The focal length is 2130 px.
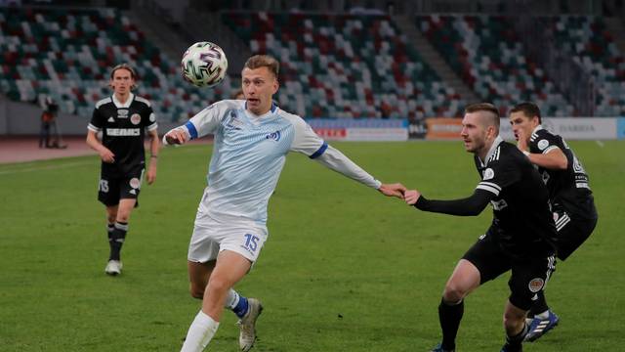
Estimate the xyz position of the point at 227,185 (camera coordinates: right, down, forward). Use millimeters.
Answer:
(-663, 72, 16547)

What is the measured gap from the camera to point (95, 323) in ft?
66.7

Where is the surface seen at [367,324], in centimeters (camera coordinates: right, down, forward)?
(53, 143, 2061)

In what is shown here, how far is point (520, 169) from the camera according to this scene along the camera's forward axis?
1622cm

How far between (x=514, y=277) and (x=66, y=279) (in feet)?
31.3

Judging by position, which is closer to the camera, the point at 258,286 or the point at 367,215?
the point at 258,286

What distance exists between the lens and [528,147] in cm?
1987

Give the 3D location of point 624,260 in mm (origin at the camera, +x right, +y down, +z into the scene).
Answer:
(4227, 1144, 28875)

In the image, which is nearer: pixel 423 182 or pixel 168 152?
pixel 423 182

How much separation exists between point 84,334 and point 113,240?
6838 millimetres

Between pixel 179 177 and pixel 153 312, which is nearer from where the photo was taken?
pixel 153 312

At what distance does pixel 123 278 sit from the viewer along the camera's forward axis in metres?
25.7

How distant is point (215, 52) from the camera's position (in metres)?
17.2

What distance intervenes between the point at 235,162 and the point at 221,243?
2.19 feet

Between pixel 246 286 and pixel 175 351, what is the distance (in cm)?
675

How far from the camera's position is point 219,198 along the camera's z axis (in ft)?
54.5

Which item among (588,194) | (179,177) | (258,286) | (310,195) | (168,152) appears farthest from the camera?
(168,152)

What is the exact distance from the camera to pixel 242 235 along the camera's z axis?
16.3 meters

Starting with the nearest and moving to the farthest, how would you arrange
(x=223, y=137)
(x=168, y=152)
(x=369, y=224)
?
(x=223, y=137), (x=369, y=224), (x=168, y=152)

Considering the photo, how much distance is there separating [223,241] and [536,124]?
4.38 m

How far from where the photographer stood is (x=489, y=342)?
19078mm

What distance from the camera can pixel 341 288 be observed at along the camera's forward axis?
24.5 meters

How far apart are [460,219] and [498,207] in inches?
873
